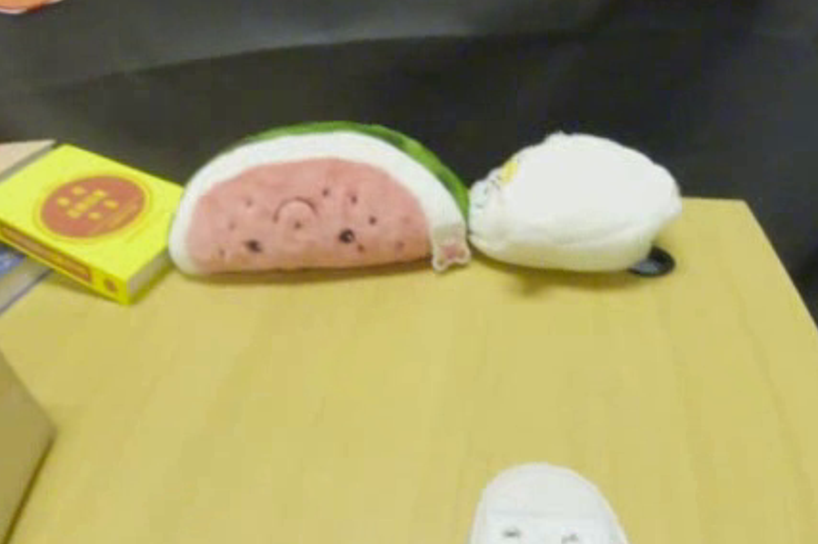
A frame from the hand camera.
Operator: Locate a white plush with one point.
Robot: (573, 202)
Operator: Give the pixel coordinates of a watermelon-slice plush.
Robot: (318, 205)
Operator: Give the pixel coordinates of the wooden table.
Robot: (378, 407)
